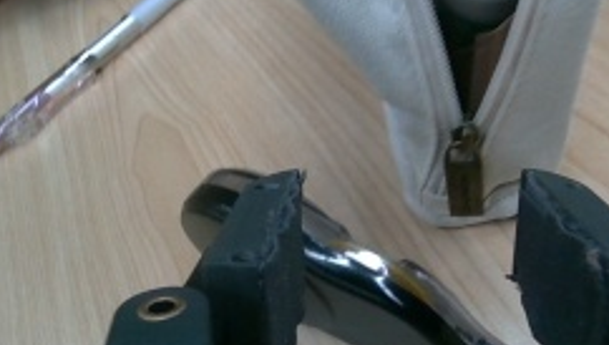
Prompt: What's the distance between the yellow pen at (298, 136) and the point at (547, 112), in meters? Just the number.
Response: Not in view

